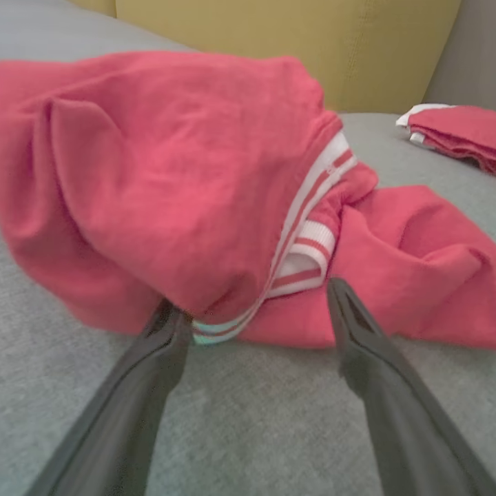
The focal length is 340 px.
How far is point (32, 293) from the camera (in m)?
0.12
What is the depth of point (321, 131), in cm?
13.6
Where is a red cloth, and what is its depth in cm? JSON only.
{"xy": [162, 157], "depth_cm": 9.6}
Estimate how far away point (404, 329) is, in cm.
13.4
